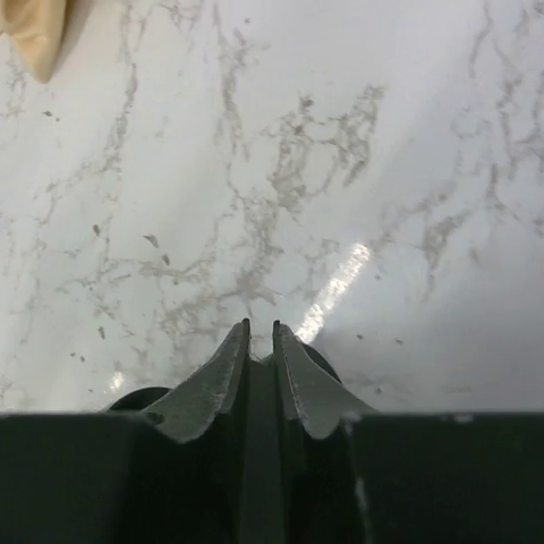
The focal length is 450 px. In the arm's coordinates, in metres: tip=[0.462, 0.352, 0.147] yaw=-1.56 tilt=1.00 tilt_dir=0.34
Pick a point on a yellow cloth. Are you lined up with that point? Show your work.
Yellow cloth: pixel (33, 23)
Going straight down, the gripper lands at: (361, 317)
Error right in the image ≈ -0.263 m
Error up in the image ≈ 0.244 m
Image right, in the arm's axes = (cos(yaw), sin(yaw)) = (cos(-1.56), sin(-1.56)) = (0.011, -1.000)
Image up, in the arm's axes = (-sin(yaw), cos(yaw)) = (1.000, 0.011)
Move = error right × image right + error up × image up = -0.263 × (0.011, -1.000) + 0.244 × (1.000, 0.011) = (0.241, 0.266) m
New position = tip + move = (0.462, 0.352) + (0.241, 0.266) = (0.703, 0.618) m
Length of the move = √(0.241² + 0.266²) = 0.359 m
Lined up (within 0.02 m)? 0.359 ≥ 0.02, so no
